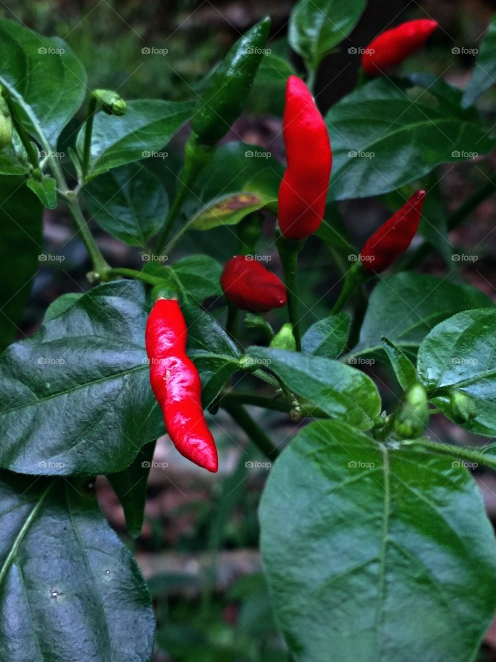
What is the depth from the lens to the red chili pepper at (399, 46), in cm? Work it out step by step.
Edge pixels: (363, 71), (434, 20)
Physical size across the view ≈ 2.9 cm
Size in the image = √((434 − 363)² + (71 − 20)²) = 87 px
Focal length ≈ 850 px
Depth = focal length × physical size / size in the image = 850 × 2.9 / 87 = 28.3 cm
